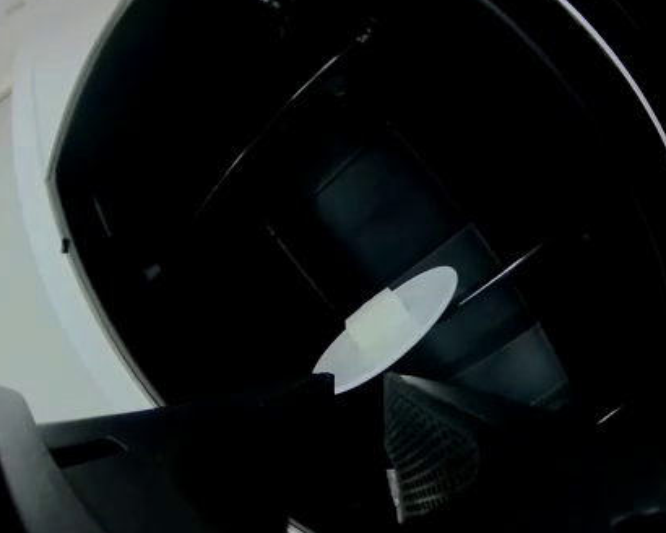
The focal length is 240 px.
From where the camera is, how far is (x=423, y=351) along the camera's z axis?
42.8cm

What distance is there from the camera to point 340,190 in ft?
1.32

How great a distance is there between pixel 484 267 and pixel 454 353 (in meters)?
0.17

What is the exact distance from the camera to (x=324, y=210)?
1.384ft

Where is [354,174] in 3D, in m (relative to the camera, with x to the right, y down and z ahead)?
(0.035, -0.152, 0.388)

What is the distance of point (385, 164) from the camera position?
366 mm

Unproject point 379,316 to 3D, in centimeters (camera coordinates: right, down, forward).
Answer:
(4.0, 4.3, 20.8)

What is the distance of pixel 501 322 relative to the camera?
1.199ft

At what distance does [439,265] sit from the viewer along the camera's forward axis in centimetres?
37.7

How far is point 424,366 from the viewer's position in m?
0.43

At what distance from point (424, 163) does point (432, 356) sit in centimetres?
34.1

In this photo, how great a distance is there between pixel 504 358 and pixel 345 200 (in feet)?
1.34

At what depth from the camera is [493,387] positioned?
401mm

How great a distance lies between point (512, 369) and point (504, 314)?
4.91 inches

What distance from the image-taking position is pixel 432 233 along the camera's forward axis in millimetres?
368

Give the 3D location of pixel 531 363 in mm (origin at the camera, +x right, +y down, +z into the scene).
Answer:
(368, 188, 364)
